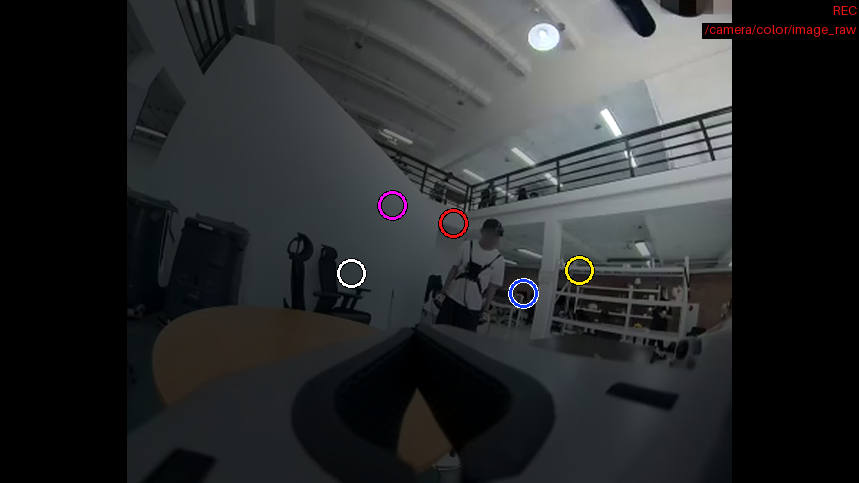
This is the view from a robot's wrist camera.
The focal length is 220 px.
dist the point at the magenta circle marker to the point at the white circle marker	114 cm.
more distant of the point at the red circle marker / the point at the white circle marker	The point at the red circle marker.
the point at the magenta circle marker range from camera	313 cm.
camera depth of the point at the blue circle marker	785 cm.
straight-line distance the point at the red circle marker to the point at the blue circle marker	430 cm.
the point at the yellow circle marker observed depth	362 cm.
